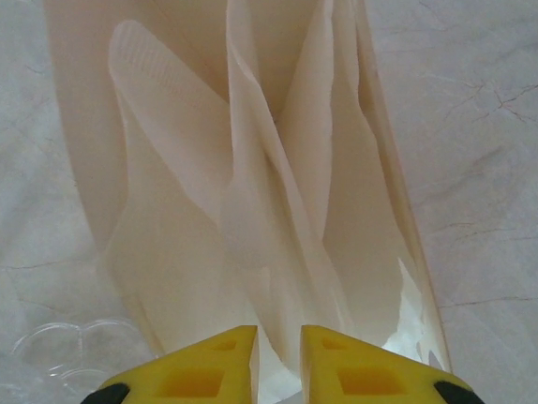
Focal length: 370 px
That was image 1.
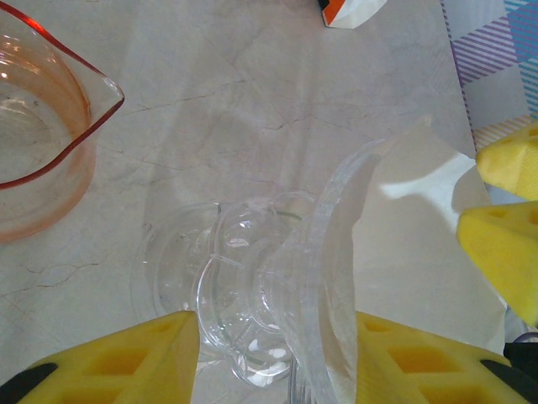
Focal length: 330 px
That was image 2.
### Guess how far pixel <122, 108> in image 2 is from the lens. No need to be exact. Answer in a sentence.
The depth is 229 mm.

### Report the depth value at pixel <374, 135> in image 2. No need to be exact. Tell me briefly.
405 mm, roughly.

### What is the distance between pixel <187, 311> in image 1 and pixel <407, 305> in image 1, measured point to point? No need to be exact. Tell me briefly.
Roughly 103 mm.

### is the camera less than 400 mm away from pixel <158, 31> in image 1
Yes.

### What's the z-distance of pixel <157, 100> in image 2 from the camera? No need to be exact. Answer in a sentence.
It's 246 mm away.

